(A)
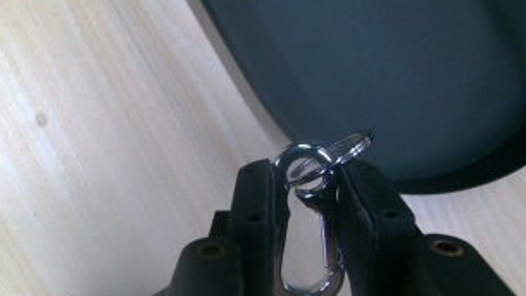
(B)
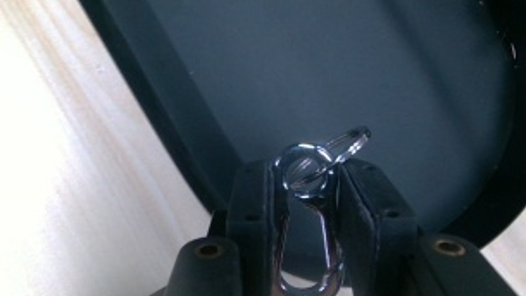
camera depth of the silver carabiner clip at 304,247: 173 millimetres
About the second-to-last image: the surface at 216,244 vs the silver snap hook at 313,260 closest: the surface at 216,244
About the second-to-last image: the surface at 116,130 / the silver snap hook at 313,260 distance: 117 millimetres
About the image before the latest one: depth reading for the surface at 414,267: 69 millimetres
